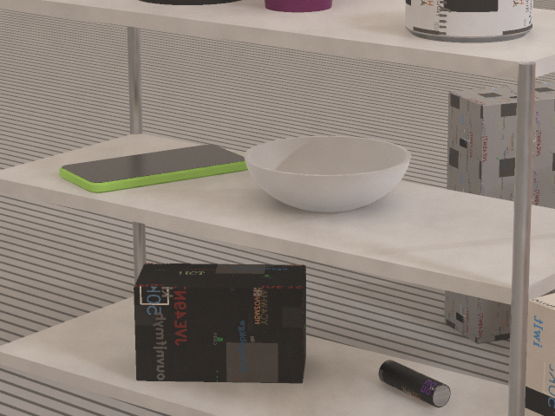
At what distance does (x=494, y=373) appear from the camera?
1.477 metres

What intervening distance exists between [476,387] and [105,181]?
0.326 meters

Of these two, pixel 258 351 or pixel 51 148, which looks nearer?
pixel 258 351

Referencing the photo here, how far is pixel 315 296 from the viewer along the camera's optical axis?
1668 millimetres

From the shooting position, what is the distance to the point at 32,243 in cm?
183.5

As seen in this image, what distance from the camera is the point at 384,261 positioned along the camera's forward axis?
123.7 cm

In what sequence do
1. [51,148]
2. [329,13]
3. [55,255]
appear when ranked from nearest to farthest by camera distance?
[329,13]
[55,255]
[51,148]

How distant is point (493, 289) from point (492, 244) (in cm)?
9.0

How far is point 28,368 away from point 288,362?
21.8 cm

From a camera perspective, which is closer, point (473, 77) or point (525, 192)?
point (525, 192)

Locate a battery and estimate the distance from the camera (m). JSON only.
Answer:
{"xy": [414, 383], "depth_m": 1.387}

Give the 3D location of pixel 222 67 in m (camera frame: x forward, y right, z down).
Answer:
(2.702, -0.081, -0.207)

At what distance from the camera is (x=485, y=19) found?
3.917ft

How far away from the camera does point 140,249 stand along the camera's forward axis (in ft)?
5.343

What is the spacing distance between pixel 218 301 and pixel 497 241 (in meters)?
0.242

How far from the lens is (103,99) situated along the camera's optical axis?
8.177 ft

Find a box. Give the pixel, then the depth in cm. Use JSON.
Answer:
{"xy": [220, 322], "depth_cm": 141.7}

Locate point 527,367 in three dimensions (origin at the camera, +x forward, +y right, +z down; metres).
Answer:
(1.114, 0.151, 0.097)

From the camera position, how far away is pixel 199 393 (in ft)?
4.617
